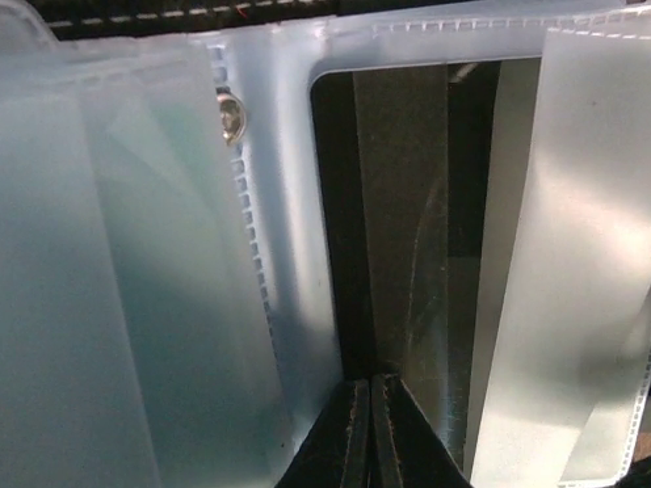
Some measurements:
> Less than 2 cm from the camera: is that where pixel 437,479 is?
no
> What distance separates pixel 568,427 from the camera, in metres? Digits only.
0.097
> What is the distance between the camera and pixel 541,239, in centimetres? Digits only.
7.7
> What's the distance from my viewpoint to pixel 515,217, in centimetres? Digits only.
7.7
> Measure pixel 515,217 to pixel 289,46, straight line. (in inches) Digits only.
1.6
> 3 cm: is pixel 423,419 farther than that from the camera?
yes
